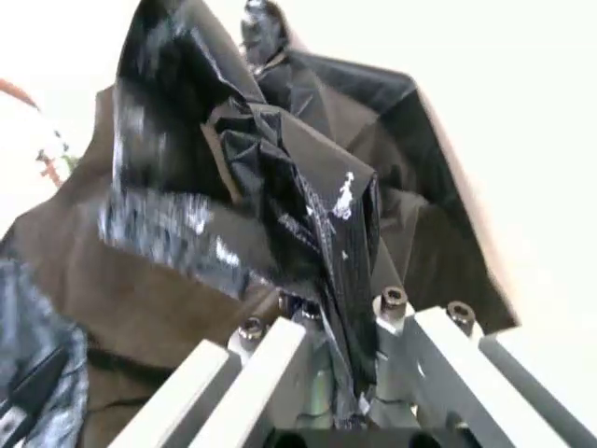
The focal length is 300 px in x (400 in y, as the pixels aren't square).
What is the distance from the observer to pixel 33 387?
0.192 m
